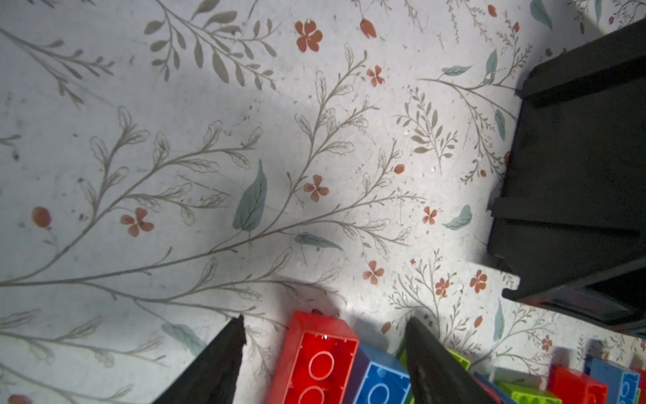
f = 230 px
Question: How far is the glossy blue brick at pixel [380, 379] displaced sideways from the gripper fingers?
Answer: Right by 32 millimeters

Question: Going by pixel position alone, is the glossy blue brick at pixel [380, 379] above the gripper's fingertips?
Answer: No

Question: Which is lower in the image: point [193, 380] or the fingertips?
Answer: Point [193, 380]

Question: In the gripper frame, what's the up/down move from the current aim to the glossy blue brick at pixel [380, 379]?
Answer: Down by 50 millimeters

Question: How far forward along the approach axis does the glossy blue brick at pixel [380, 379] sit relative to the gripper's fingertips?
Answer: Around 8 millimeters

